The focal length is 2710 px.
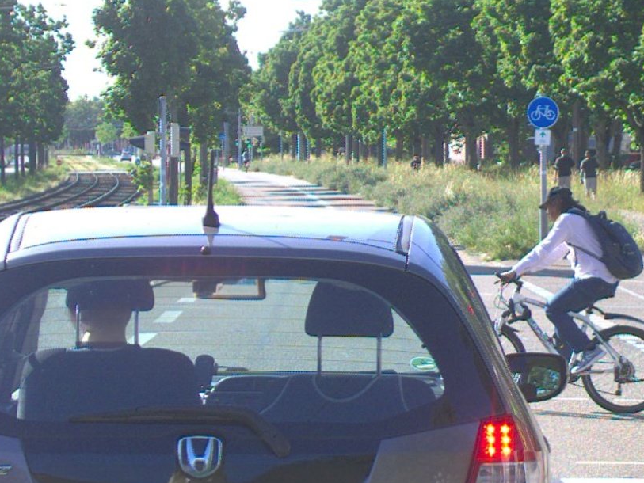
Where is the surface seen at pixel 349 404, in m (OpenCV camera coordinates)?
(0.07, 0.43, 7.14)

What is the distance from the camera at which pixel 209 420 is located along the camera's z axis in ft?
24.4

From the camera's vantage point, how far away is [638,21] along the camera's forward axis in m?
76.4

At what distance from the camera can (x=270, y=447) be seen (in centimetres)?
729

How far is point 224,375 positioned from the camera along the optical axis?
826 centimetres

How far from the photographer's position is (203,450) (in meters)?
7.31

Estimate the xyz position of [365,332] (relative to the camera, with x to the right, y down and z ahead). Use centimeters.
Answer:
(12, 24, 726)

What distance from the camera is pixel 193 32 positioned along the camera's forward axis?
5638 cm

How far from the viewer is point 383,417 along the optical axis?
23.5ft

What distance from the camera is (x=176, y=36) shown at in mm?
56471

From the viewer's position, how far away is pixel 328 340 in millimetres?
6933
